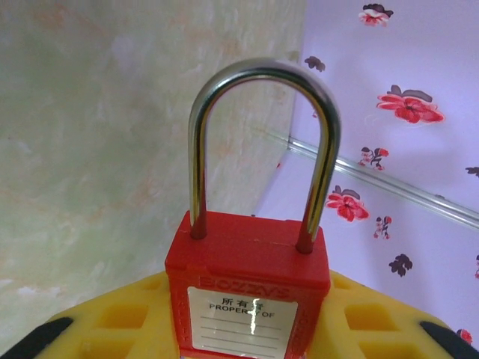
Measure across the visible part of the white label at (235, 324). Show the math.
Actual size ≈ 2.7 cm
Edges: (191, 318), (289, 332)
Size in pixels = √((289 − 191)² + (332 − 318)²) = 99 px
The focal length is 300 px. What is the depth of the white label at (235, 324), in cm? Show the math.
Distance from the camera = focal length × actual size ÷ size in pixels = 300 × 2.7 ÷ 99 = 8.2 cm
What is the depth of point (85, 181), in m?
0.18
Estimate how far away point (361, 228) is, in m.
0.77
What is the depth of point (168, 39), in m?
0.19
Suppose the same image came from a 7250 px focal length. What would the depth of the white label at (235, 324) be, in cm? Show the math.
Distance from the camera = focal length × actual size ÷ size in pixels = 7250 × 2.7 ÷ 99 = 197.7 cm
